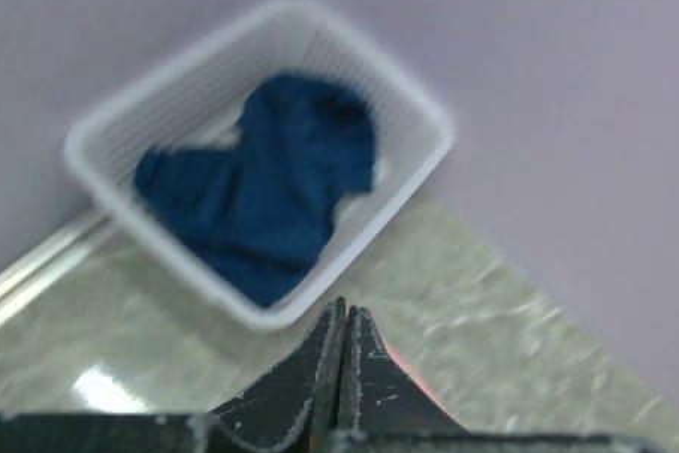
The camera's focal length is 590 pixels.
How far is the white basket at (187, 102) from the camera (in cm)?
58.3
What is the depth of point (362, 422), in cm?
7.8
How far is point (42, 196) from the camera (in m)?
0.546
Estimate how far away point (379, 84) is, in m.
0.696
